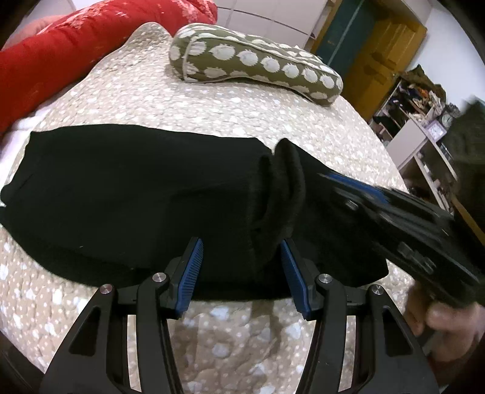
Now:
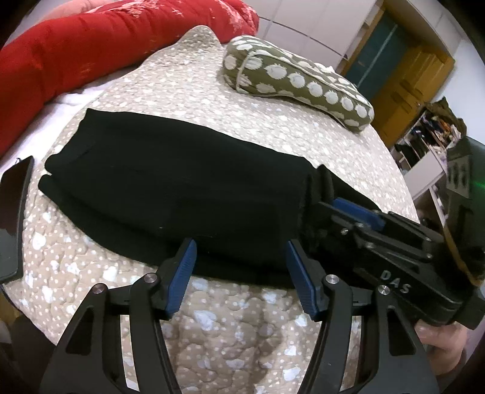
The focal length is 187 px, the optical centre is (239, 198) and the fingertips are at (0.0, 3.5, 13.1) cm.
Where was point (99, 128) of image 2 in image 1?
[40, 150]
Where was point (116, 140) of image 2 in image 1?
[53, 158]
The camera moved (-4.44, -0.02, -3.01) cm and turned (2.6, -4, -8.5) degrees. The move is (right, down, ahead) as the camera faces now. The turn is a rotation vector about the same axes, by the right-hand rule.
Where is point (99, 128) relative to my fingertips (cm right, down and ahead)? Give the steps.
Same point in image 1: (40, 150)
Lens distortion: too large to triangulate
Depth ≈ 16.1 cm
Right of the camera ≈ -16.4 cm
Down from the camera ≈ -8.2 cm
From the fingertips = (right, down, depth) - fingertips = (-16.4, -8.2, 16.1) - (0.0, 3.5, 13.1) = (-16.4, -11.7, 3.0) cm
Is that point where the fingertips would close? no
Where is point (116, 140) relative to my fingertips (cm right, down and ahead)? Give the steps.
Same point in image 1: (53, 158)
Lens distortion: too large to triangulate
Depth ≈ 16.2 cm
Right of the camera ≈ -13.3 cm
Down from the camera ≈ -6.3 cm
From the fingertips = (right, down, depth) - fingertips = (-13.3, -6.3, 16.2) - (0.0, 3.5, 13.1) = (-13.3, -9.8, 3.1) cm
Is that point where the fingertips would close? no
